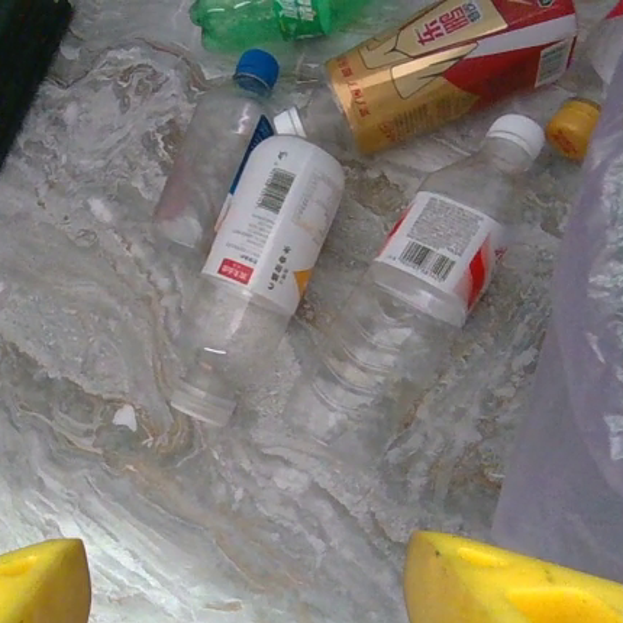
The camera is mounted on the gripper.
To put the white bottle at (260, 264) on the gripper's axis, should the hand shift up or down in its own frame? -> down
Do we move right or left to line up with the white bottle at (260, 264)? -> right
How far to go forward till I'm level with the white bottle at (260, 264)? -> about 0.261 meters
